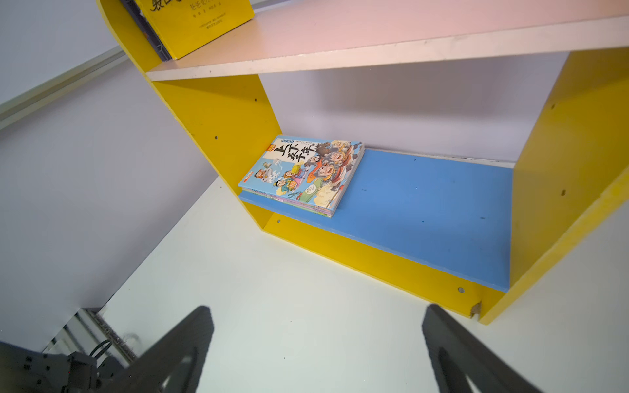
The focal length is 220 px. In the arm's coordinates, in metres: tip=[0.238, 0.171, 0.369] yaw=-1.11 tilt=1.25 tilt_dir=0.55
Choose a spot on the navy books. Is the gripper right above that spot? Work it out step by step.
Navy books: pixel (144, 28)
Where the gripper would land: below the picture
Offset right in the picture ≈ -0.225 m
Offset up in the picture ≈ 0.335 m
Picture right, in the arm's axes = (cos(yaw), sin(yaw)) = (cos(-1.11), sin(-1.11)) = (0.445, -0.896)
Picture up, in the arm's axes = (-sin(yaw), cos(yaw)) = (0.896, 0.445)
Move = offset right * picture right + offset up * picture up = -0.225 * (0.445, -0.896) + 0.335 * (0.896, 0.445) = (0.200, 0.351) m
Target = tip + move = (0.238, 0.171) + (0.200, 0.351) = (0.438, 0.522) m
Distance to move = sqrt(0.200^2 + 0.351^2) = 0.404 m
Lined up (within 0.02 m)? 0.404 >= 0.02, so no
